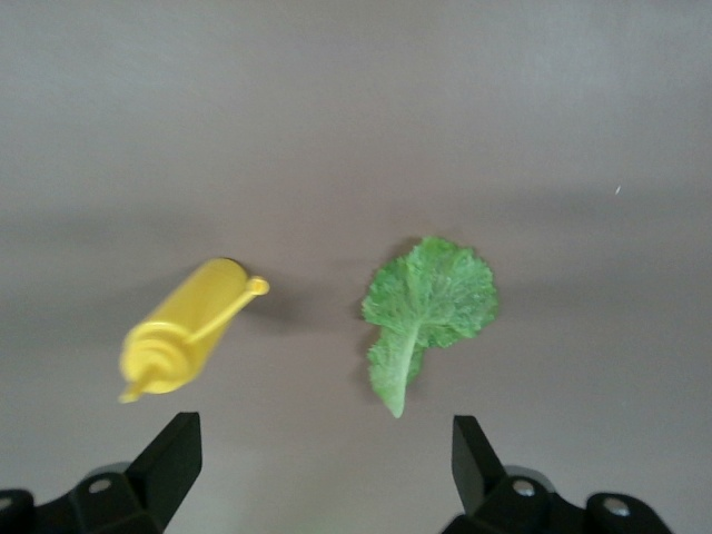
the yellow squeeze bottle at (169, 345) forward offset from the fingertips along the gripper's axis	94 mm
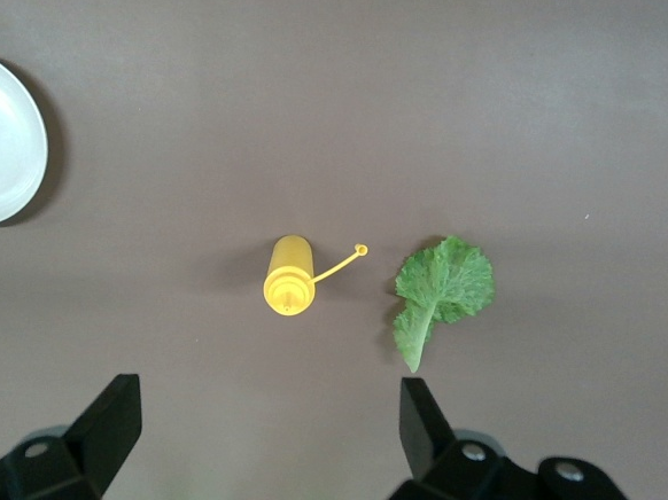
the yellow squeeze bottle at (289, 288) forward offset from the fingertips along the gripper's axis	233 mm
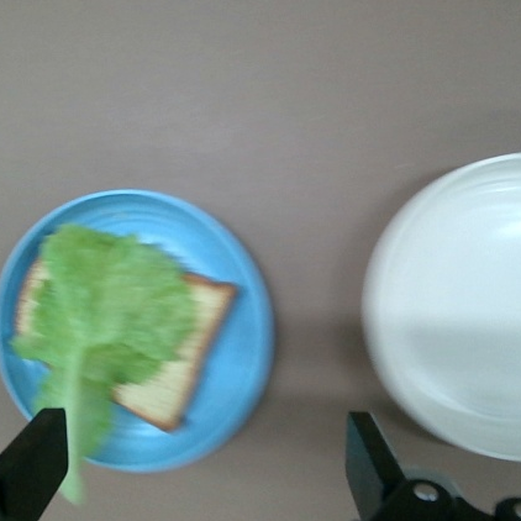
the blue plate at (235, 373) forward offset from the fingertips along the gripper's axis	166 mm
